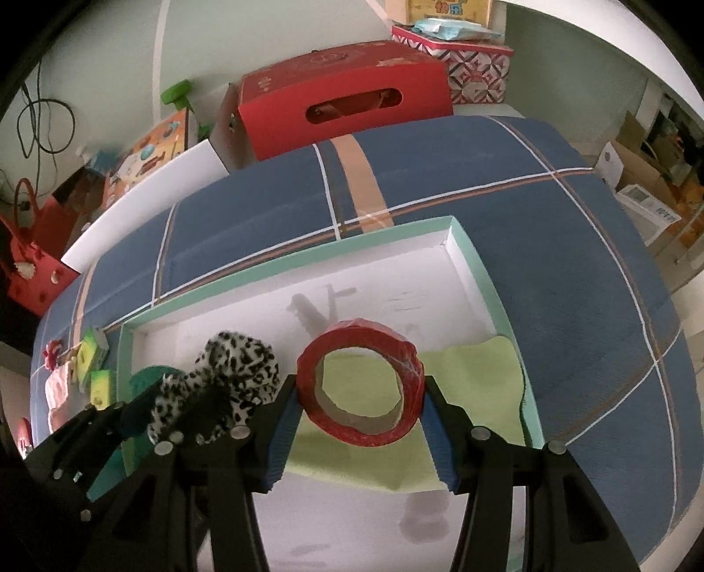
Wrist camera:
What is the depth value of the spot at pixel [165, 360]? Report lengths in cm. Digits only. 19.1
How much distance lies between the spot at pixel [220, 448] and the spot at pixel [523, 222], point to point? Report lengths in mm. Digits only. 252
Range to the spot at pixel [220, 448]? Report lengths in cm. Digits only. 6.7
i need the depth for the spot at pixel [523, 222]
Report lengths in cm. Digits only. 19.2
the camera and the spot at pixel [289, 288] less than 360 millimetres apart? Yes
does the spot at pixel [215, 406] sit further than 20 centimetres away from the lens No
